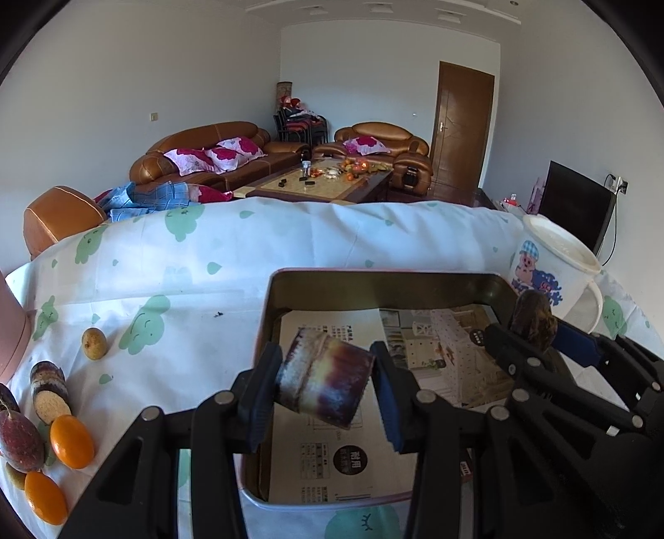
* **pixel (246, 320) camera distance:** 20 centimeters
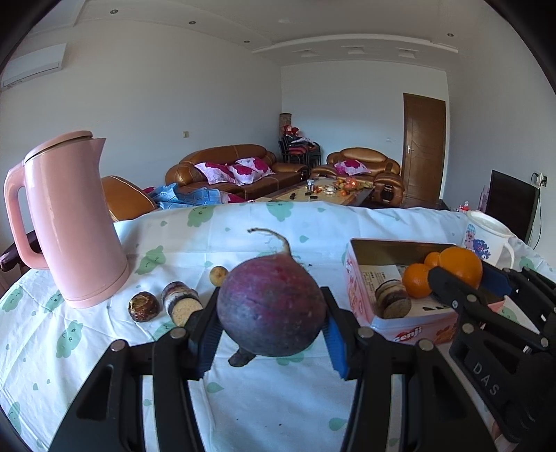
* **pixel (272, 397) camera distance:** 13 centimeters
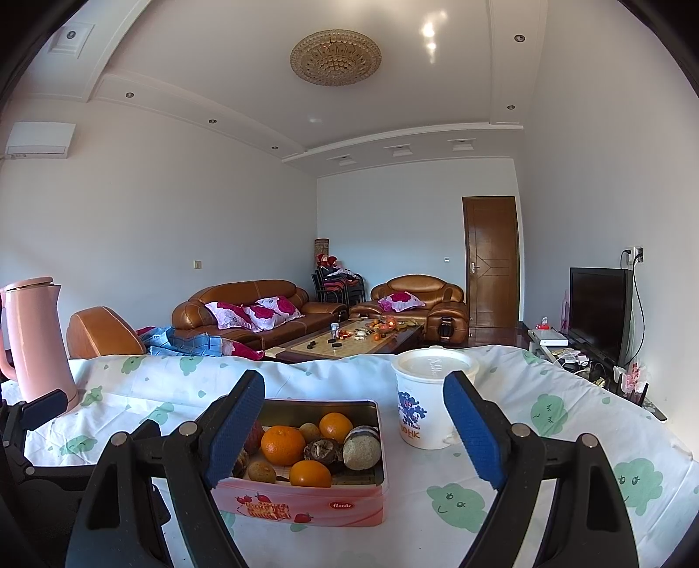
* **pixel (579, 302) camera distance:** 132 centimeters
